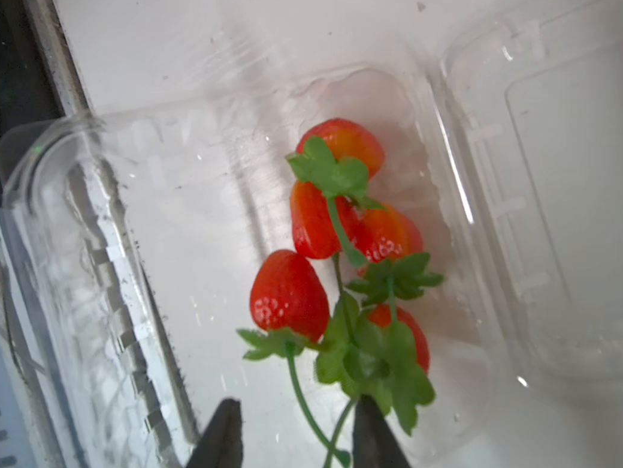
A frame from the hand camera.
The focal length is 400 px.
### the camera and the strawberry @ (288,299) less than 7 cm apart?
no

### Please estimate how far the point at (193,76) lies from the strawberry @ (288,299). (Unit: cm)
Best guess: 8.9 cm.

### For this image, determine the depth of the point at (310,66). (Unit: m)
The point at (310,66) sits about 0.135 m away.

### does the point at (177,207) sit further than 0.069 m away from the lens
yes

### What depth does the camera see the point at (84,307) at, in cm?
Its depth is about 17.6 cm.

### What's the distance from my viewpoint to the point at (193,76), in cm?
Roughly 14.7 cm.

